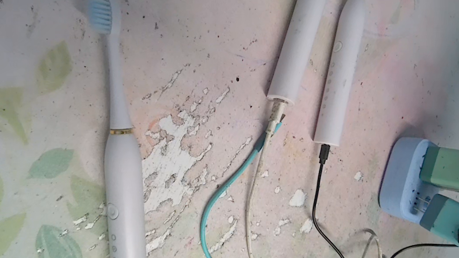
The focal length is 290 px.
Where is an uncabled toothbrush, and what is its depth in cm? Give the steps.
Location: (126, 234)
Edge pixels: (104, 163), (141, 158)
Apparent size = √((141 − 104)² + (163 − 158)²) = 37 px
Real size ≈ 2.3 cm
Distance = focal length × real size / apparent size = 290 × 2.3 / 37 = 18.0 cm
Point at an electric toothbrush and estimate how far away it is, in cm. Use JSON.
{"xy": [298, 21], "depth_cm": 25.2}
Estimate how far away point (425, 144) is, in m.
0.361
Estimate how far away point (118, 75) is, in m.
0.187
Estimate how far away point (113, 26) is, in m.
0.180
